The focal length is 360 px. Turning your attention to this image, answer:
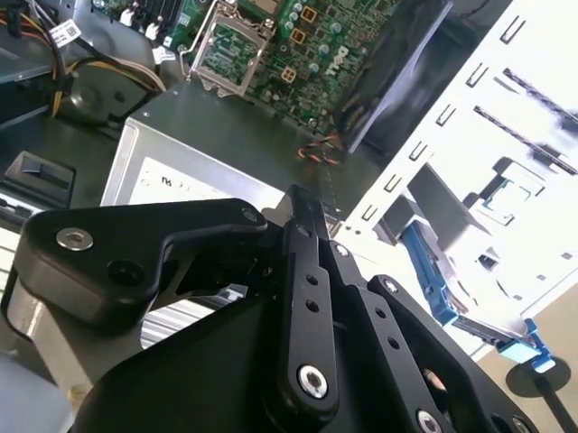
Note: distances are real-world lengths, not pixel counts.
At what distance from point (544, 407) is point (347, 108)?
2.53 metres

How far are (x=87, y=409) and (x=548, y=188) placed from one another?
45.3cm

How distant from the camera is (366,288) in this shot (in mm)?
110

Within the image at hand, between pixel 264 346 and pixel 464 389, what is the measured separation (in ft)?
0.16

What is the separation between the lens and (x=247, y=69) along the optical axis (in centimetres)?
31.8

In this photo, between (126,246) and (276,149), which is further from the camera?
(276,149)

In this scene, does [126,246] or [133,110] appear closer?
[126,246]

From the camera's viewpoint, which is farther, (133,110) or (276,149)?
(133,110)

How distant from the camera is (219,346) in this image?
69 mm

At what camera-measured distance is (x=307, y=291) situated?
0.283ft

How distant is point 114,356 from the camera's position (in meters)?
0.06

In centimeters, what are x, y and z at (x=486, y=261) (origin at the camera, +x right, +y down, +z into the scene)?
(22.1, 5.1, 39.6)

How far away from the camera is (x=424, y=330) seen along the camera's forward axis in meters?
0.10

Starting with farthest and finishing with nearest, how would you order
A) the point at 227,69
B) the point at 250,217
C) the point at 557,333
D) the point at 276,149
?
the point at 557,333
the point at 227,69
the point at 276,149
the point at 250,217

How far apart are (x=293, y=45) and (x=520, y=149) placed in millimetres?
250

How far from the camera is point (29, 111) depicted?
279 mm

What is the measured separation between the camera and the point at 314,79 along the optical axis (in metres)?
0.32

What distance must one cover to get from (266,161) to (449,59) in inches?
4.90

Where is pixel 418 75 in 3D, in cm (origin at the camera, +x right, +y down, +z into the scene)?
(6.8, -7.4, 18.6)

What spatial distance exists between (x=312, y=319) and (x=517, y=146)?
37.1cm

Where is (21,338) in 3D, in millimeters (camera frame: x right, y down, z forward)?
(-54, 25, 72)

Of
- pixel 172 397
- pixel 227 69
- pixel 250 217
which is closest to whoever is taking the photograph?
pixel 172 397

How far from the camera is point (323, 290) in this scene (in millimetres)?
90
